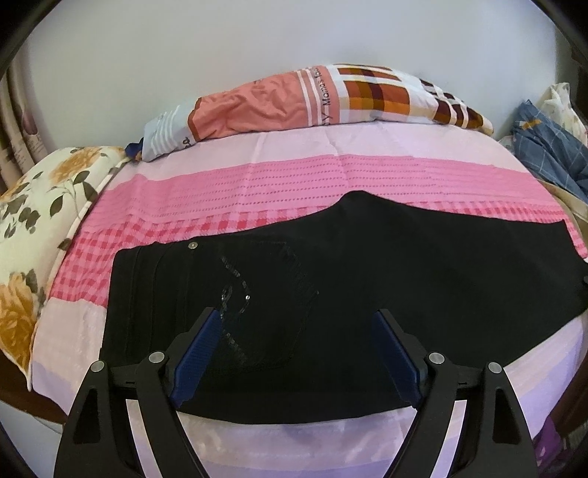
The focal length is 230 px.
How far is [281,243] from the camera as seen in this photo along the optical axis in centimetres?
22.0

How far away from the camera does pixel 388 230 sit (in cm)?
22.8

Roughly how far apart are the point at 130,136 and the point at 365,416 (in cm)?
87.8

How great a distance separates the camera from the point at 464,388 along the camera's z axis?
49 mm

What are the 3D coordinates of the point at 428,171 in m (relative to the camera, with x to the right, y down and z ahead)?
(0.233, -0.120, 0.335)

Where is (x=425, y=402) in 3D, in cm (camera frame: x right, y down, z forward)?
(4.0, 4.9, 4.7)

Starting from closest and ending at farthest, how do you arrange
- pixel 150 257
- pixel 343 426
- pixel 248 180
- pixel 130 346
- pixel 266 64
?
pixel 343 426
pixel 130 346
pixel 150 257
pixel 248 180
pixel 266 64

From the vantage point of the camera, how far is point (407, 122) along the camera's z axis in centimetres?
47.8

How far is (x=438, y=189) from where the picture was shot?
30.3 cm

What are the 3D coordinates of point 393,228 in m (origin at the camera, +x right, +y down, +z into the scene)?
(0.107, -0.012, 0.229)

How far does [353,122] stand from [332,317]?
0.47m

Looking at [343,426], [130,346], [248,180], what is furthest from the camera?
[248,180]

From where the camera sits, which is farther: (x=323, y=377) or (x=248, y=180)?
(x=248, y=180)

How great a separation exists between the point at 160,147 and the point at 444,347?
62.7cm

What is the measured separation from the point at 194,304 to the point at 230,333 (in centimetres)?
4.1

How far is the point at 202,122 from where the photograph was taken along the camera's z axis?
1.479ft

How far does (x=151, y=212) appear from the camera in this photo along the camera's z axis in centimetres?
32.7

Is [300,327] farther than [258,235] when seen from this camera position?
No

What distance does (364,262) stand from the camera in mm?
208

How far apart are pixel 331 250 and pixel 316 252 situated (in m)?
0.02

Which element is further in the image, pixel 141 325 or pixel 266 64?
pixel 266 64

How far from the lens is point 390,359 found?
3.21 inches

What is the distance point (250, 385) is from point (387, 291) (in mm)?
142
